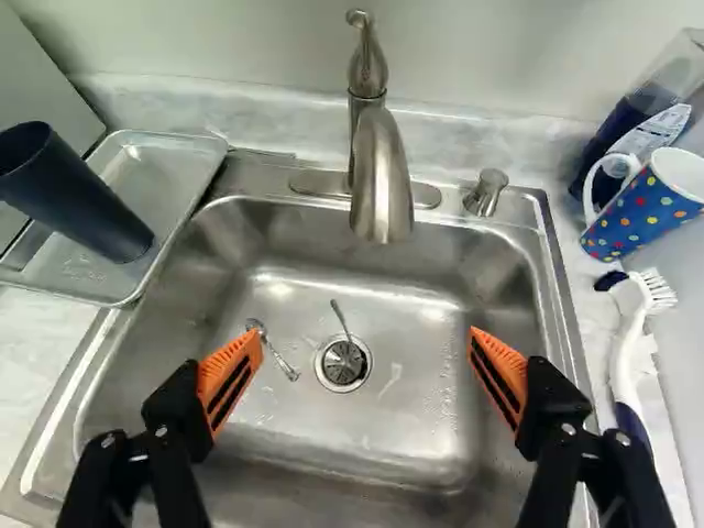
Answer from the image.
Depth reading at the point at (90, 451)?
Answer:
about 9.4 cm
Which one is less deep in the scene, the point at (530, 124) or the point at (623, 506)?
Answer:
the point at (623, 506)
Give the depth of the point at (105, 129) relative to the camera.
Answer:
about 45.8 cm
